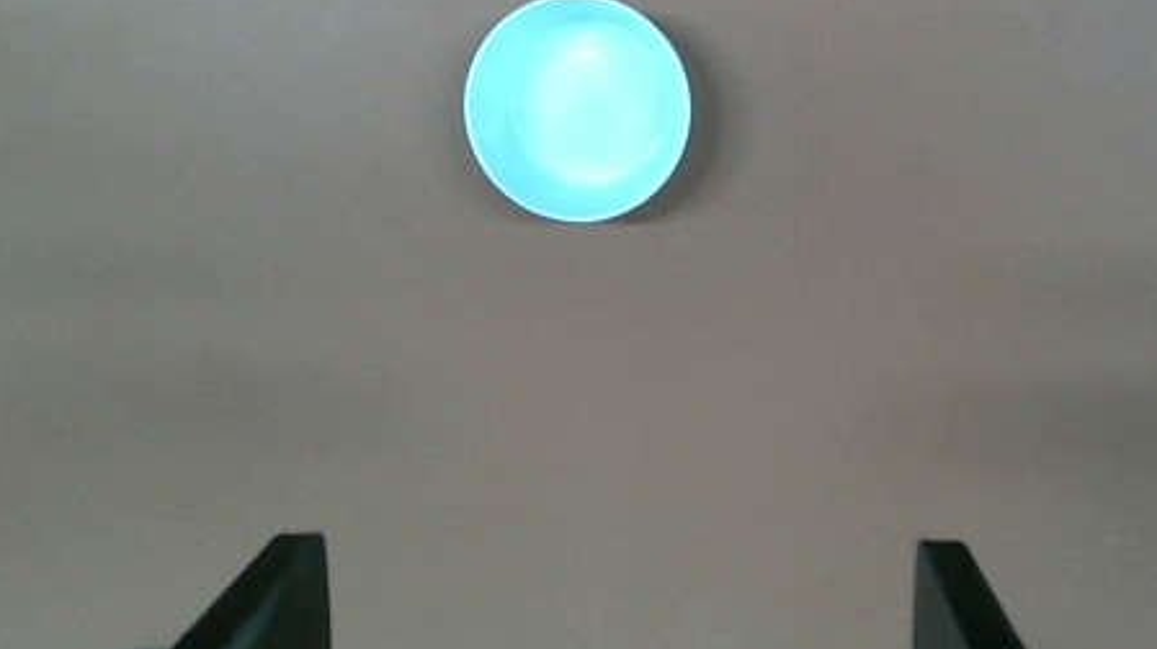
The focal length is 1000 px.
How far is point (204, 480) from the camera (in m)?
0.621
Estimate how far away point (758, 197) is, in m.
0.566
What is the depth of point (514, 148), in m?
0.551
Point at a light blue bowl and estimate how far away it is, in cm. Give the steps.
Location: (578, 91)
Edges: (465, 106), (689, 106)
Apparent size = 689 - 465 = 224 px
Actual size ≈ 12.1 cm
Distance from the camera = focal length * actual size / apparent size = 1000 * 12.1 / 224 = 54.0 cm
